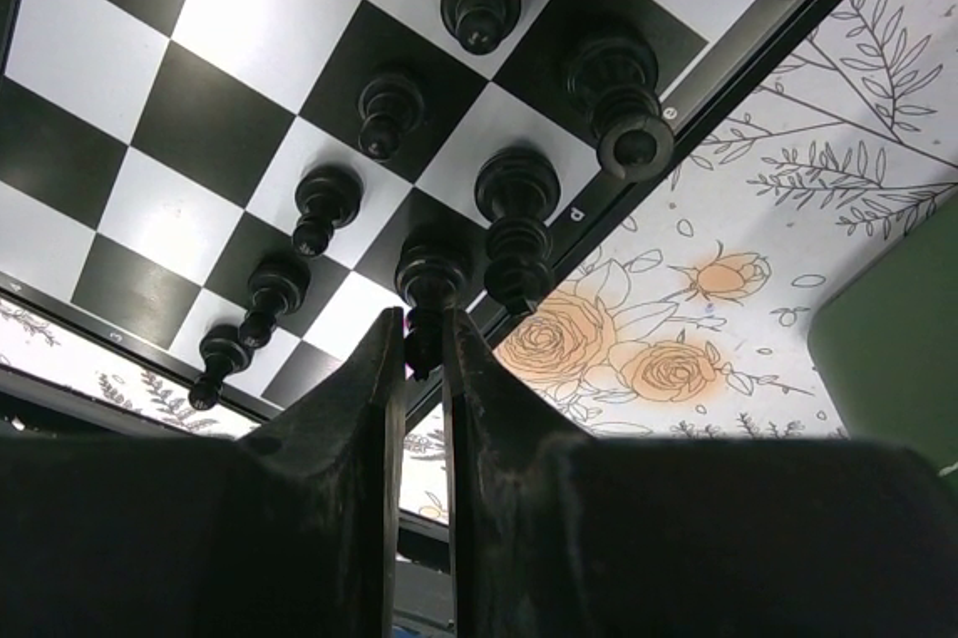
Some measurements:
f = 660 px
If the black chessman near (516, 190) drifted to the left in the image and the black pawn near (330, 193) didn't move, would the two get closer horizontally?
yes
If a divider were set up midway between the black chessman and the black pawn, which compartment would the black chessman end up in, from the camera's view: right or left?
right
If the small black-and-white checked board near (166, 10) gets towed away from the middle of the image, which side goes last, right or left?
right
